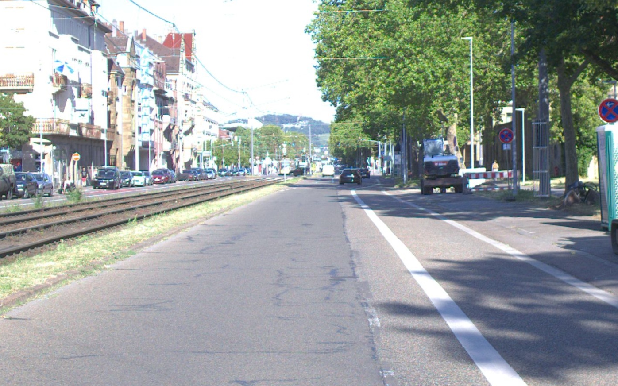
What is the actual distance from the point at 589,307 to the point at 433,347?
4.68m

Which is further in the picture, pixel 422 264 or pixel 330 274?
pixel 422 264

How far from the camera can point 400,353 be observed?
41.4 feet

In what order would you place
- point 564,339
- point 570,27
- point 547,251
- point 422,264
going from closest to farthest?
point 564,339 → point 422,264 → point 547,251 → point 570,27

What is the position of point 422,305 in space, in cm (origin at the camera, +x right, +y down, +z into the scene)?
(125, 123, 1675)

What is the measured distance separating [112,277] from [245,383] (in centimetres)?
970

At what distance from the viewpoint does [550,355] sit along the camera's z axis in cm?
1262

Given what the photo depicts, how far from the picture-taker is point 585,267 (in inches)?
920

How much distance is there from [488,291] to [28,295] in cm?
577

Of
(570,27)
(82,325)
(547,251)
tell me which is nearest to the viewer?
(82,325)

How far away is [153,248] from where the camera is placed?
26447 millimetres

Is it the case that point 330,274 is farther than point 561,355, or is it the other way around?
point 330,274

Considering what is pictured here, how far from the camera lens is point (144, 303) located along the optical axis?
661 inches

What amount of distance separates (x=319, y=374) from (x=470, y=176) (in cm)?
6714

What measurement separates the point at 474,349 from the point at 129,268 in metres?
10.0

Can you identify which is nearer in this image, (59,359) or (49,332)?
(59,359)

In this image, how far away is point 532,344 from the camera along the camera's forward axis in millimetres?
13425

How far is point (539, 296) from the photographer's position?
18301 mm

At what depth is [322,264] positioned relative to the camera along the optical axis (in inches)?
914

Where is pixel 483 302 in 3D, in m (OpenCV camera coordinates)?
(2.01, 1.24, 17.42)

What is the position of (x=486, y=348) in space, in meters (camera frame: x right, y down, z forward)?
(1.52, 1.32, 12.96)

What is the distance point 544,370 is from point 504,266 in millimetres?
12211

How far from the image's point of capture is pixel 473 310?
16.3m
